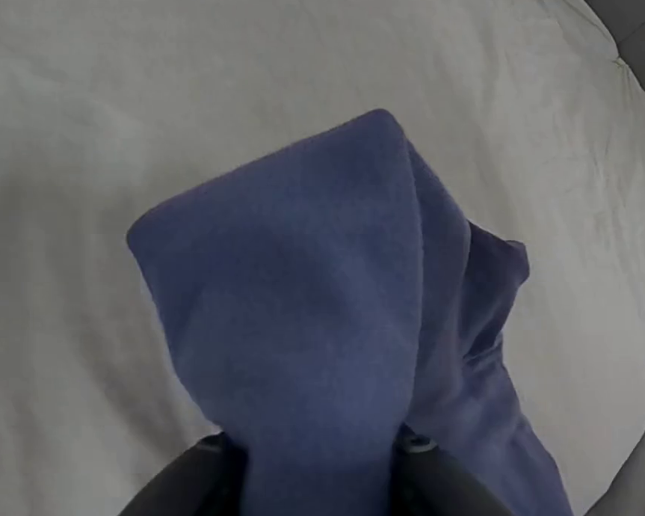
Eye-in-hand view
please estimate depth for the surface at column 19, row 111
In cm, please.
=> ~15.6 centimeters.
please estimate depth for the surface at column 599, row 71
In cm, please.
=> ~67.0 centimeters.
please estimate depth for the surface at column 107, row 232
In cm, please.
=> ~16.3 centimeters.
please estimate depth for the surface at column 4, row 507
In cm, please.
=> ~10.8 centimeters.
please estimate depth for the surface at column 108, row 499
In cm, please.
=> ~12.9 centimeters.
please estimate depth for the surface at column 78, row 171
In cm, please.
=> ~16.4 centimeters.
